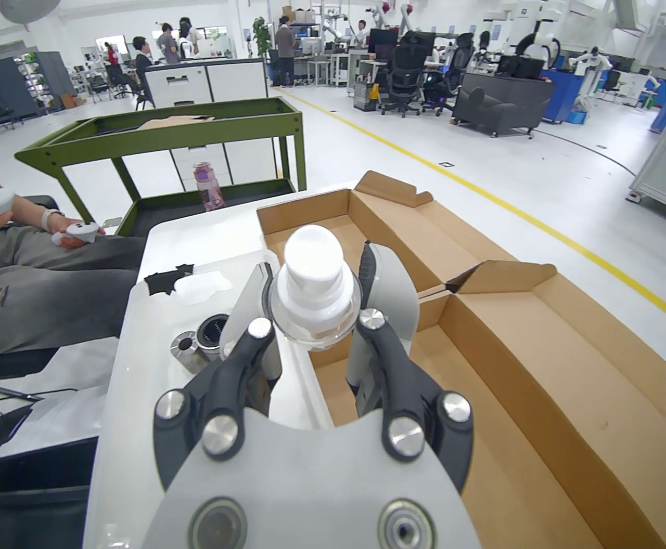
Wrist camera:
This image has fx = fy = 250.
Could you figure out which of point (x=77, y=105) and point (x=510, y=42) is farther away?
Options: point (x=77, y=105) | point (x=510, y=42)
point (x=77, y=105)
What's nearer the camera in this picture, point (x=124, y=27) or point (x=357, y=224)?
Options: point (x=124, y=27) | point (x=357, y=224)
point (x=357, y=224)
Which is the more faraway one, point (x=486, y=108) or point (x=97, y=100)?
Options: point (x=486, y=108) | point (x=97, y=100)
point (x=97, y=100)
